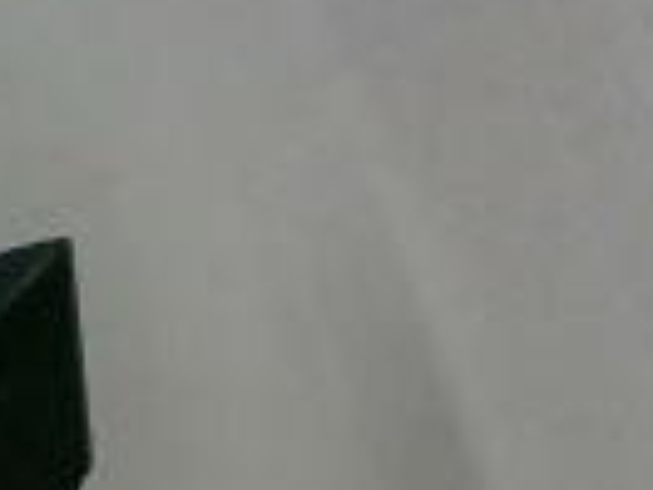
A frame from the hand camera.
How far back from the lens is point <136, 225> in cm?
23.2 centimetres from the camera.

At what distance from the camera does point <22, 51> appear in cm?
Point <22, 51> sits about 24.5 centimetres away.

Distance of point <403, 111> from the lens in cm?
The camera is 23.4 centimetres from point <403, 111>.

